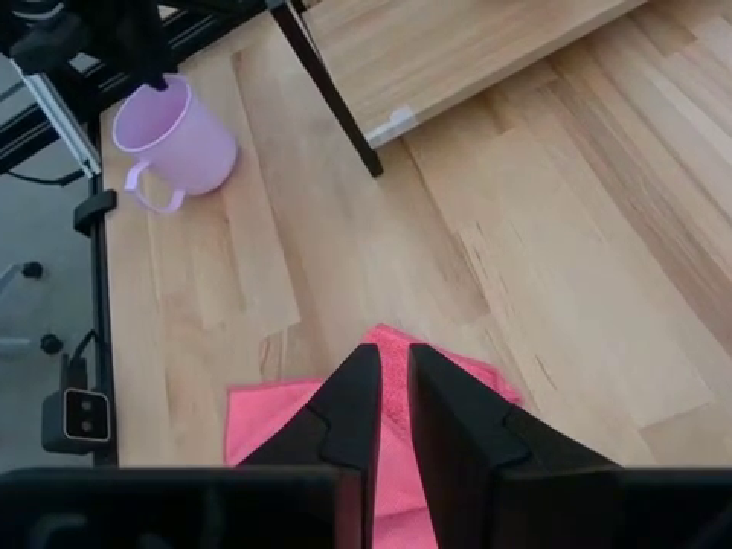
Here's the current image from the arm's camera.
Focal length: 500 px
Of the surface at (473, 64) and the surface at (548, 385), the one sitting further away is the surface at (473, 64).
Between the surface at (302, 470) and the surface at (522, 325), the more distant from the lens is the surface at (522, 325).
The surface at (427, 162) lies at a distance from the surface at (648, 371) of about 23.2 centimeters.
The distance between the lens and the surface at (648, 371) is 30.8 centimeters.
